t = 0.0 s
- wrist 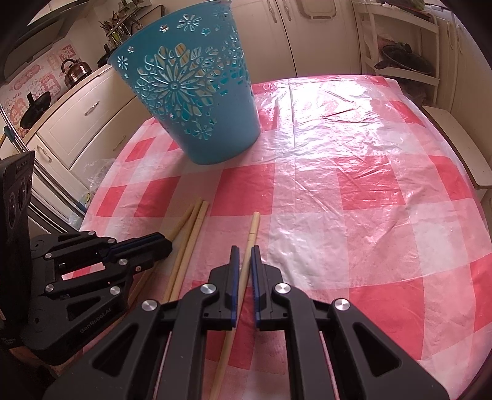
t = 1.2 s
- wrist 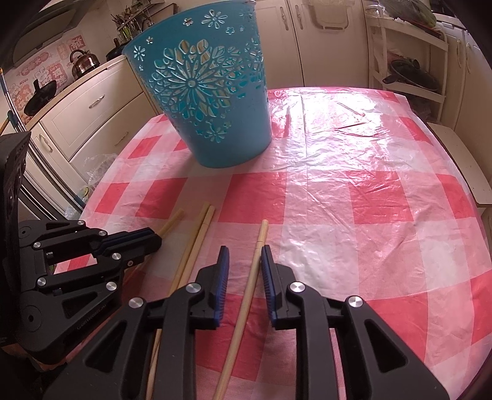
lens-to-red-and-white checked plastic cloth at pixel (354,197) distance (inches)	5.4
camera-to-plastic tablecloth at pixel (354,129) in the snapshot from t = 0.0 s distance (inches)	6.6
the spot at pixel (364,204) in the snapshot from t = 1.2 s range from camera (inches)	5.1
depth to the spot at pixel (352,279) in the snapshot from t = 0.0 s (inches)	3.8
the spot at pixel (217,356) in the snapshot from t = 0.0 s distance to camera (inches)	3.7
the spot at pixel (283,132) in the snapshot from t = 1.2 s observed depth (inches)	8.4
